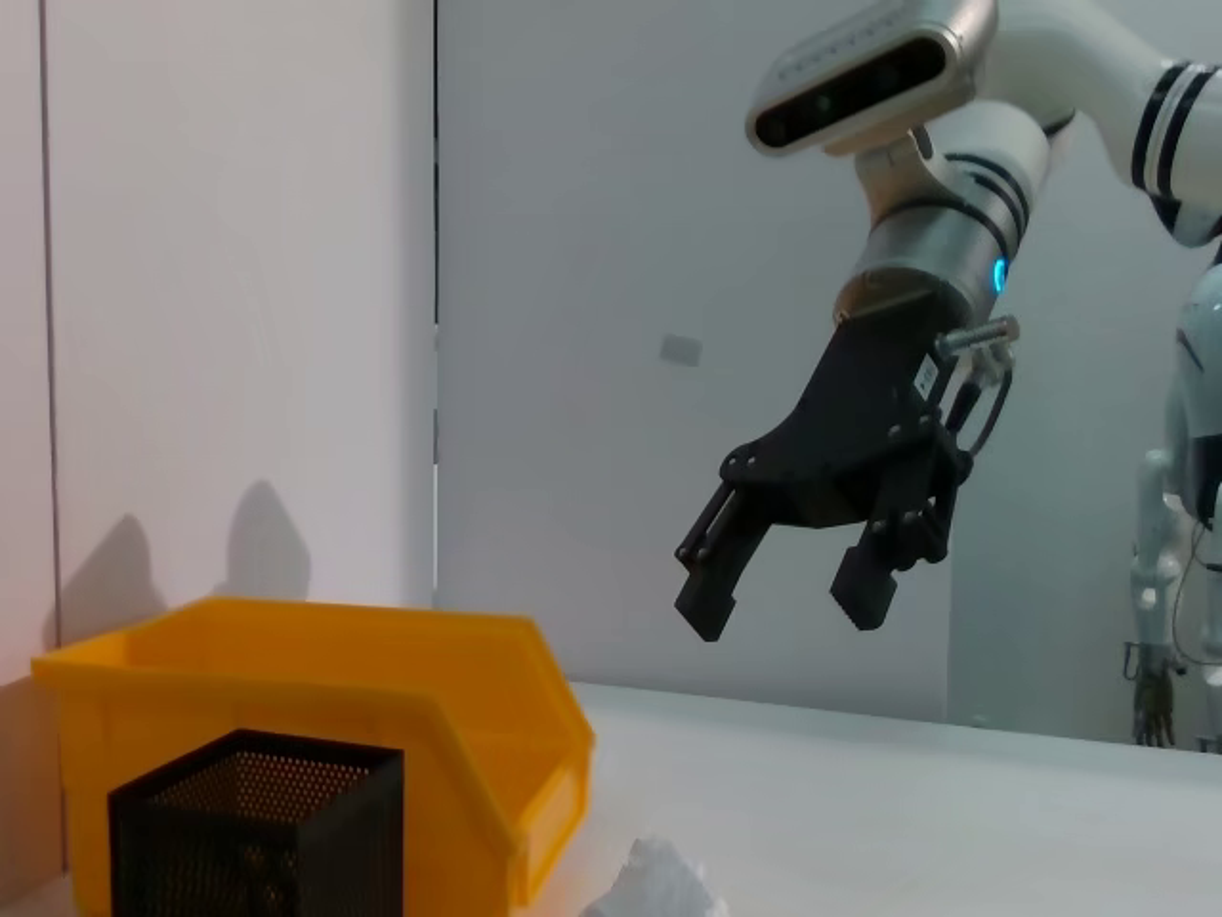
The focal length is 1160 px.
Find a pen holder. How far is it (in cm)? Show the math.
Pixel: (260, 824)
Endpoints: (109, 824), (401, 824)
Size in pixels = 401 − 109 = 292 px
Real size ≈ 9.7 cm
Depth = focal length × real size / size in pixels = 1160 × 9.7 / 292 = 38.5 cm
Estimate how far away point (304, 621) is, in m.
0.618
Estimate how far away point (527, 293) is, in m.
0.927
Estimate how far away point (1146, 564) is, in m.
2.292
